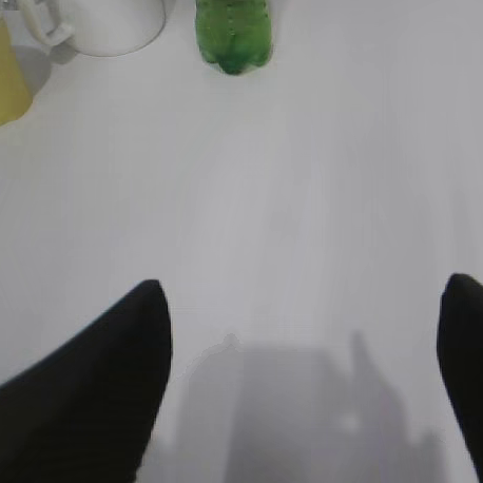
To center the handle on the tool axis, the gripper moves 172 mm to the left and 55 mm up.
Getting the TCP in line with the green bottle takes 46 mm to the left and 51 mm up.
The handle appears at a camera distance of 331 mm.
